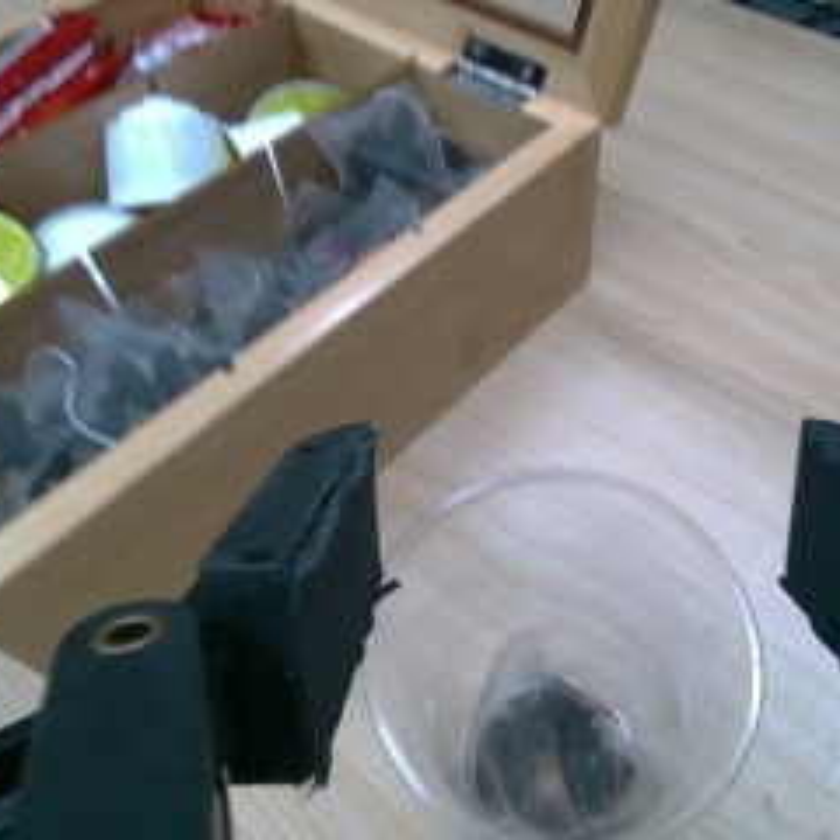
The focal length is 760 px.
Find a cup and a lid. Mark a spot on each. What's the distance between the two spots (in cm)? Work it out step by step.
Cup: pixel (162, 134), depth ~ 26.1 cm
Lid: pixel (579, 36), depth ~ 25.6 cm
Difference in the image plane ~ 14.7 cm
Depth difference = 26.1 - 25.6 = 0.5 cm
Total distance = sqrt(difference in the image plane**2 + depth difference**2) = sqrt(14.7**2 + 0.5**2) = 14.7 cm
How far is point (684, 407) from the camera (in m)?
0.280
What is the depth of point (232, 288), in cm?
23.1
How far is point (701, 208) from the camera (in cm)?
34.7
